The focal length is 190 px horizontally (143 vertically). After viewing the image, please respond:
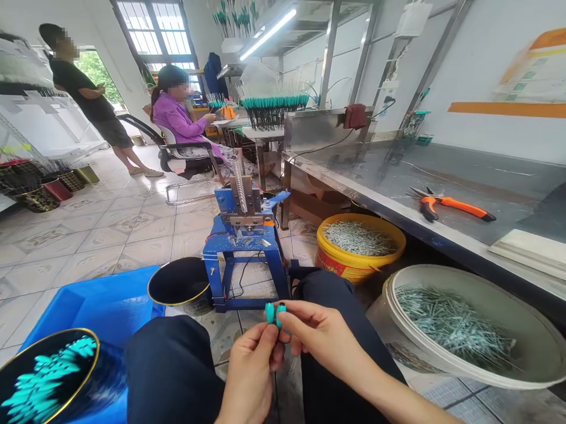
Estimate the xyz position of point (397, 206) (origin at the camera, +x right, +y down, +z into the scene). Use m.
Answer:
(0.247, -0.017, 0.446)

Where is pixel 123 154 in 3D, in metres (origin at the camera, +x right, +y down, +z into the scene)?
(-2.019, -0.972, 2.137)

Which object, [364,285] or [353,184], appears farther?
[364,285]

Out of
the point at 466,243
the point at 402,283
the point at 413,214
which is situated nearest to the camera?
the point at 466,243

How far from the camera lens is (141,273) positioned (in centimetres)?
87.0

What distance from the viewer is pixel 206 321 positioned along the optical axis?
0.77 meters

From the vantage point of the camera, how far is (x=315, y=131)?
0.90 m

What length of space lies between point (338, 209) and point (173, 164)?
1321mm

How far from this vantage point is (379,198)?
47.7cm

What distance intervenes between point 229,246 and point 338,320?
37.2 cm

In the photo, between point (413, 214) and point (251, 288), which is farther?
point (251, 288)

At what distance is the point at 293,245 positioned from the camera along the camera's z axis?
46.30 inches

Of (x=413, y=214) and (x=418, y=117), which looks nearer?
(x=413, y=214)

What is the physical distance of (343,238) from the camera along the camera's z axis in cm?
78.3

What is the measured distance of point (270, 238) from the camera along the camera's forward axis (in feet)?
1.89

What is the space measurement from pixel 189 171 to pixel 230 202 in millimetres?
1399

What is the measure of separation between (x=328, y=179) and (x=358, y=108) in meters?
0.51

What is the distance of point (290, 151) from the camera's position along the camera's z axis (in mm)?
866

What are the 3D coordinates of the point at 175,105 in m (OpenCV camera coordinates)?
(-0.728, -0.960, 1.180)

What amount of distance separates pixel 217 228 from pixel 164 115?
126.2 cm

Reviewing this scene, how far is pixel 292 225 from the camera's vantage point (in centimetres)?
134.1

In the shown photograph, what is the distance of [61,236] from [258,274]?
1.71 metres

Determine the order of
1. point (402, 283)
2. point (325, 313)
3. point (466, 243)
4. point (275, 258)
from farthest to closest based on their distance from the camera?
point (402, 283) > point (275, 258) > point (466, 243) > point (325, 313)
